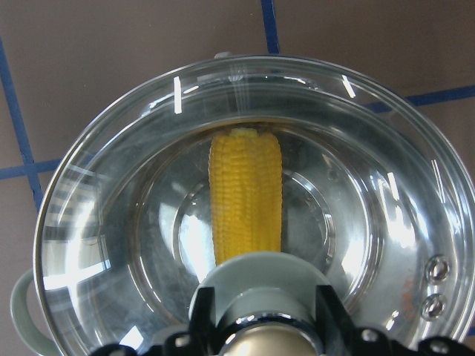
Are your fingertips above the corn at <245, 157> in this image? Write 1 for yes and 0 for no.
0

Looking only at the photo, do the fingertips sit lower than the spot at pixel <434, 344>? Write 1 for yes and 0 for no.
0

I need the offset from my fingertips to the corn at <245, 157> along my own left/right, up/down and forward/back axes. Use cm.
1 cm to the left, 7 cm up, 7 cm forward

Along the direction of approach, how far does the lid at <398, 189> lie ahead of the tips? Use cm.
6 cm

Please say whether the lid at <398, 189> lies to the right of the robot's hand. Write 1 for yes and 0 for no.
1

